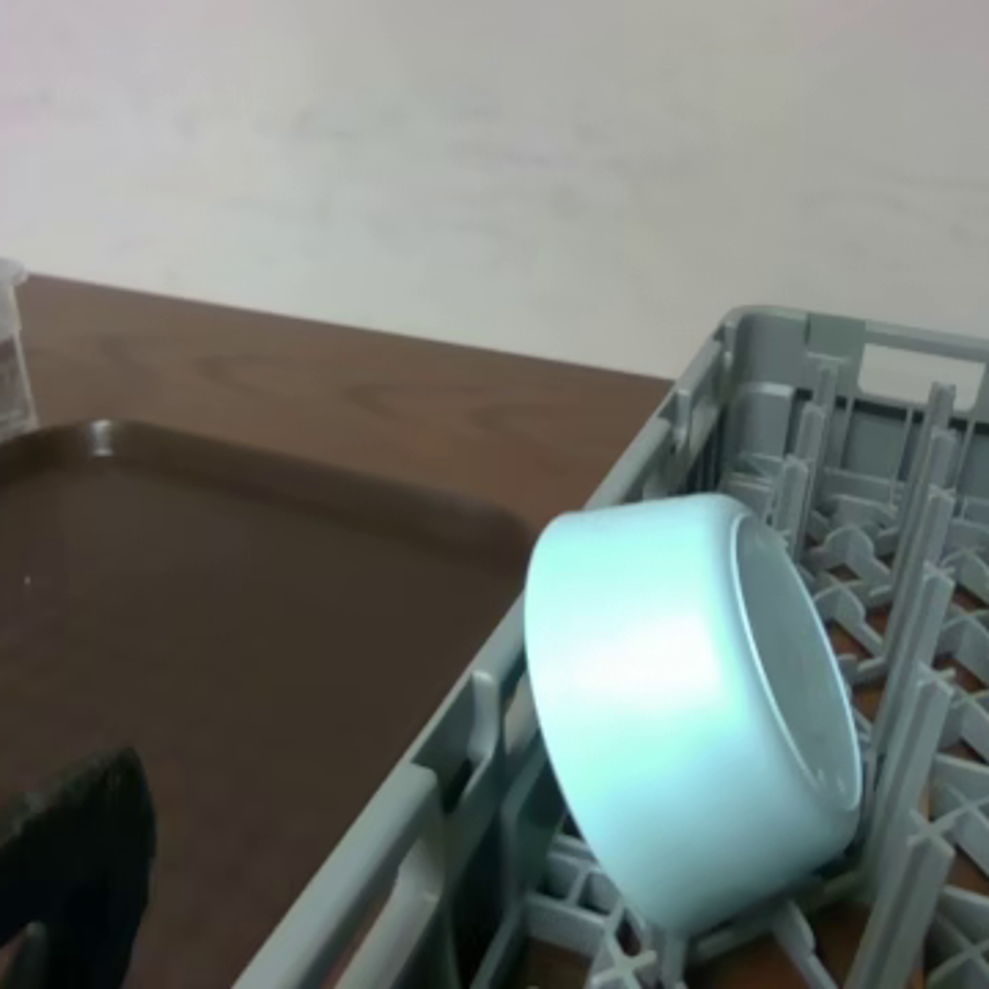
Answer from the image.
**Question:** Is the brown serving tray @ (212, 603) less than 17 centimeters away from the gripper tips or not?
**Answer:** no

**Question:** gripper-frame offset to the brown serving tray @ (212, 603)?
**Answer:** 17.5 centimeters left, then 13.2 centimeters down, then 25.4 centimeters forward

